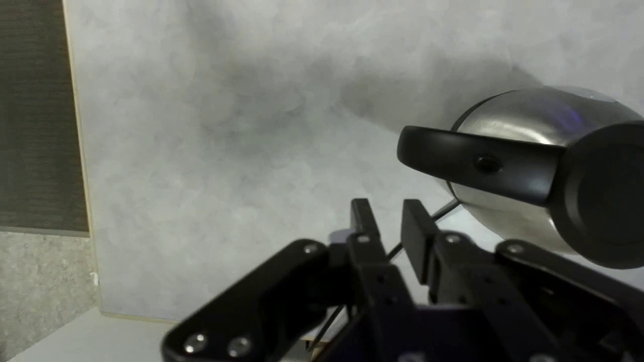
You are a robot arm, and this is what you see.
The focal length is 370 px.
<question>Exceeds 5 cm in width: the black handle near (x=506, y=167)? Yes or no?</question>
<answer>no</answer>
<question>What's the camera depth reading for the electric kettle near (x=537, y=156) (centimeters)? Just the number.</question>
<answer>24.7</answer>
<question>Please give distance of the electric kettle near (x=537, y=156) from the lid near (x=595, y=199). I need it in centimeters. Just the number.</question>
<answer>4.9</answer>
